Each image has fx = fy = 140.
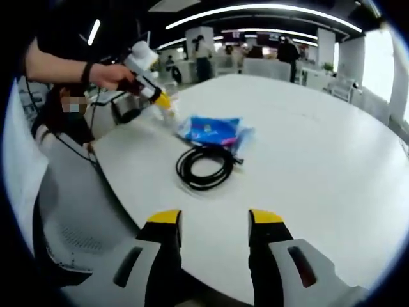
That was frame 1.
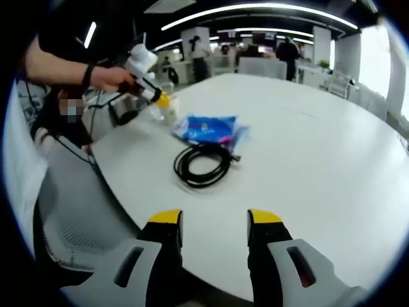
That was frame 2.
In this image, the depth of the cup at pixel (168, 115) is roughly 15.9 in.
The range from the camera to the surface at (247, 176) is 9.8 in.
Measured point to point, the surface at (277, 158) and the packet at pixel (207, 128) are 7.3 in apart.
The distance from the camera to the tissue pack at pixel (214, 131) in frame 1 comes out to 13.5 in.
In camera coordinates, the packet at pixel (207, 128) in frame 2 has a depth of 13.7 in.
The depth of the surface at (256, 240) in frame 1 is 2.6 in.
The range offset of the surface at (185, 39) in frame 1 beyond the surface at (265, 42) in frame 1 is 40.9 in.
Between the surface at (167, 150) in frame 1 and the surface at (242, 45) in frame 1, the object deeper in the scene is the surface at (242, 45) in frame 1.
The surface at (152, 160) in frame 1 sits 12.2 in from the camera.
